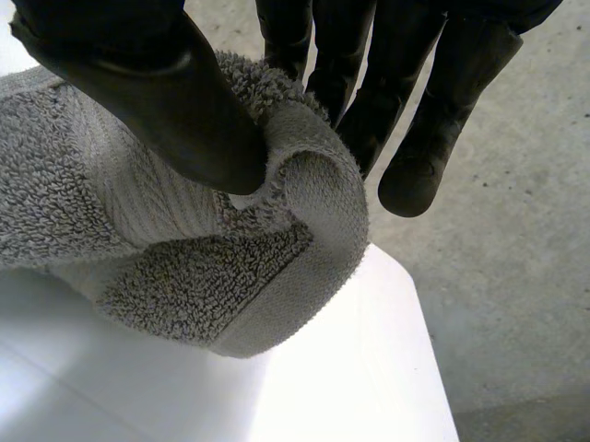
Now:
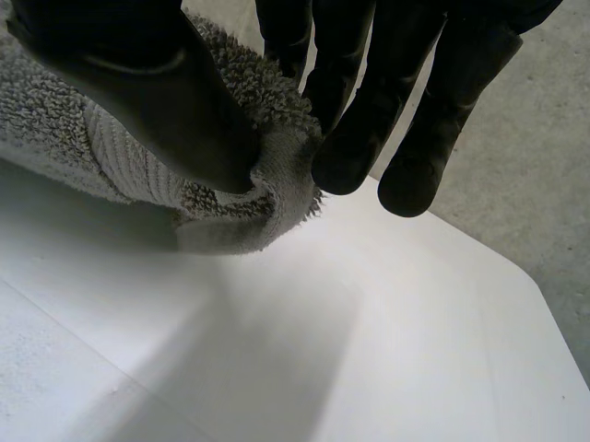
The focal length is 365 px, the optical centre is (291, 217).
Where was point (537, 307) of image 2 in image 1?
[409, 298]
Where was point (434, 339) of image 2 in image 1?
[315, 321]
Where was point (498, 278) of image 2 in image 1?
[380, 273]
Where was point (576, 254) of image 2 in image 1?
[444, 255]
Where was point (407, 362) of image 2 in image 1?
[287, 340]
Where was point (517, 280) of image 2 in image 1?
[397, 275]
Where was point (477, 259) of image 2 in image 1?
[365, 256]
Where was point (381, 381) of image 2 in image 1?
[261, 355]
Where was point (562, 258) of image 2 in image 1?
[434, 258]
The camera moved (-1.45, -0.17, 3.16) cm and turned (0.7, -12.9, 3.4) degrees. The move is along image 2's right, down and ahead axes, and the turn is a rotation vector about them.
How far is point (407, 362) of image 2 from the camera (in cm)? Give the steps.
In image 1: (287, 340)
Lens distortion: small
With the camera's turn undone = (287, 340) rotated by (-0.7, 12.9, -3.4) degrees = (378, 346)
Disparity in x = 378 - 407 = -29 px
Pixels from centre = 378 - 291 = 87 px
Depth = (focal length * move right - pixels from centre * move ahead) / disparity = (365 * (-1.45) - 87 * 3.16) / (-29) = (-529.25 - 274.92) / (-29) = -804.17 / (-29) = 27.7 cm
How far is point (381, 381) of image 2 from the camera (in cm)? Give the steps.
In image 1: (261, 355)
Lens distortion: small
With the camera's turn undone = (261, 355) rotated by (-0.7, 12.9, -3.4) degrees = (352, 361)
Disparity in x = 352 - 381 = -29 px
Pixels from centre = 352 - 291 = 61 px
Depth = (focal length * move right - pixels from centre * move ahead) / disparity = (365 * (-1.45) - 61 * 3.16) / (-29) = (-529.25 - 192.76) / (-29) = -722.01 / (-29) = 24.9 cm
